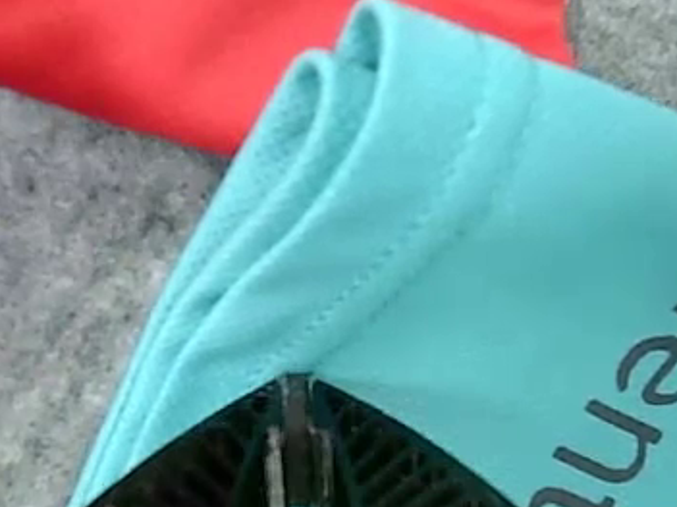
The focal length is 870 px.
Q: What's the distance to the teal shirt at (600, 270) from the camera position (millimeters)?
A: I'd say 119 millimeters.
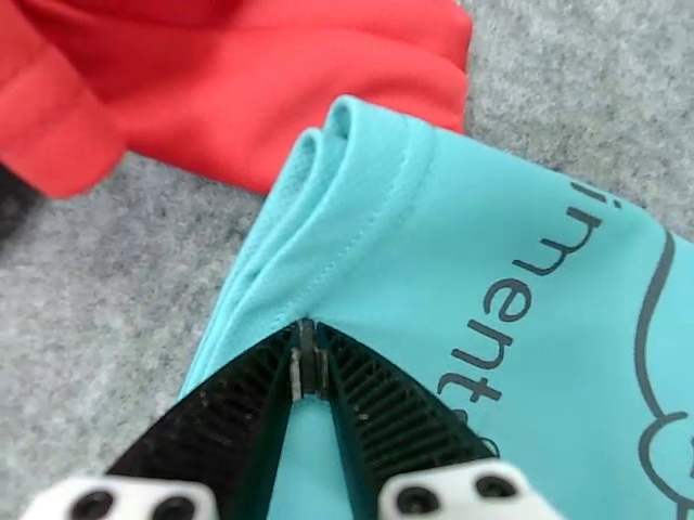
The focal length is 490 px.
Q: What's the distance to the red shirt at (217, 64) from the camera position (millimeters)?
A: I'd say 105 millimeters.
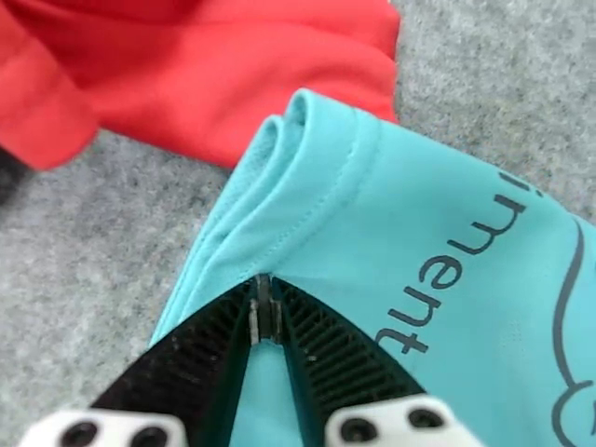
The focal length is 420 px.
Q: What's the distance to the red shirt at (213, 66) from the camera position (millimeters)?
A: I'd say 104 millimeters.
